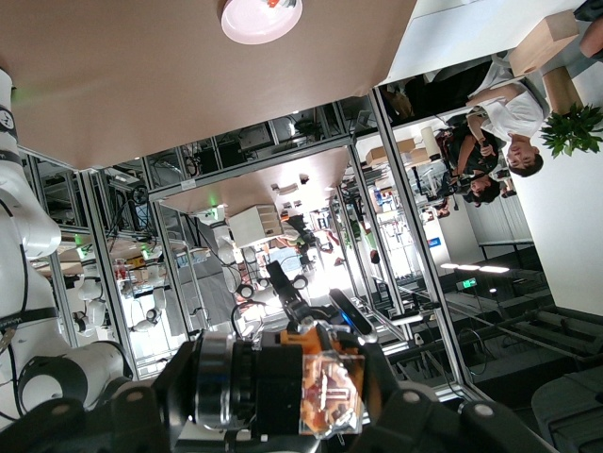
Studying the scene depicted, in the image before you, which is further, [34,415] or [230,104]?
[230,104]

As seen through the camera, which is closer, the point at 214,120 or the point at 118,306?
the point at 214,120

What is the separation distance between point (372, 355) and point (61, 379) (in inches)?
25.45

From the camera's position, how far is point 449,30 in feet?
3.750

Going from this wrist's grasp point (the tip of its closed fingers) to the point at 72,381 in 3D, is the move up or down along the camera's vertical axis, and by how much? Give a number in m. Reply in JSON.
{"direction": "down", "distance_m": 0.187}

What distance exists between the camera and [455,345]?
1.265m

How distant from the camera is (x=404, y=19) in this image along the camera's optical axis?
0.996 m

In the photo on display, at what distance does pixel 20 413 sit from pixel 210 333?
0.645 m

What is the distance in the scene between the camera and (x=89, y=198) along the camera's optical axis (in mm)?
1384

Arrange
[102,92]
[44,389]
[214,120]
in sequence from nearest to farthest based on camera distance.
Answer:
[44,389] < [102,92] < [214,120]

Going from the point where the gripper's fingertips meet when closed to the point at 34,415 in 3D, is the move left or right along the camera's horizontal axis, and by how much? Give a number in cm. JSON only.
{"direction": "left", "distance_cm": 6.4}

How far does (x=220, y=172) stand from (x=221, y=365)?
200.1 centimetres

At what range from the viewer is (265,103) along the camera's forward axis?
1264 mm

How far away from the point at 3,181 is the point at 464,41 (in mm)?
1368

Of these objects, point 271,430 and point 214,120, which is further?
point 214,120

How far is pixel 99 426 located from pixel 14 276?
73.0 centimetres

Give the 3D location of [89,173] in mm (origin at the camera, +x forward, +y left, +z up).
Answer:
(1405, 831, 222)

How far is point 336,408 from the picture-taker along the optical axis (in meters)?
0.139

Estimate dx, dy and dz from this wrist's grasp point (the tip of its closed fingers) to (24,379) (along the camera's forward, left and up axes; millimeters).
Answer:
(418, 439, -177)

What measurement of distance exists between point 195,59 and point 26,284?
63.0cm

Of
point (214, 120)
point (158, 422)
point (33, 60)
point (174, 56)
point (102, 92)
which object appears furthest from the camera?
point (214, 120)

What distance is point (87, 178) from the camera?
4.548ft

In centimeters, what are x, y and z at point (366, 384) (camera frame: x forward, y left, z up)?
(14.3, -2.4, -6.1)

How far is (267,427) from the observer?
13.4cm

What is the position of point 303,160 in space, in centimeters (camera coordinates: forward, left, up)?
(212.4, 0.4, 40.4)

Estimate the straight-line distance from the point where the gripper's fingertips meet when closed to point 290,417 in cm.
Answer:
3.1

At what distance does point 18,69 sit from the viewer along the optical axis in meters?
0.774
